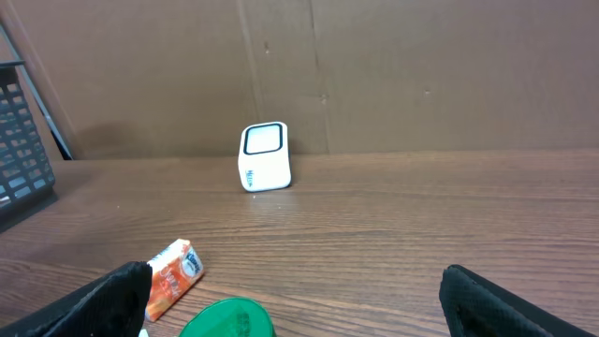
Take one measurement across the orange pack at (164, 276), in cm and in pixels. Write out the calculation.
Real span ≈ 5.3 cm
Opposite edges: (149, 261), (182, 294)
Apparent span = √((182 - 149)² + (294 - 261)²) = 47 px
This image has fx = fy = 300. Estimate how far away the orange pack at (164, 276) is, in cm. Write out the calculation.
Distance = focal length × real span / apparent span = 300 × 5.3 / 47 = 33.8 cm
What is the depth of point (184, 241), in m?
0.35
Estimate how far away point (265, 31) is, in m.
0.58
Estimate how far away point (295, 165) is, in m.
0.62
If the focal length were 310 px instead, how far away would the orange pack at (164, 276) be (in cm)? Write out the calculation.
Distance = focal length × real span / apparent span = 310 × 5.3 / 47 = 35.0 cm
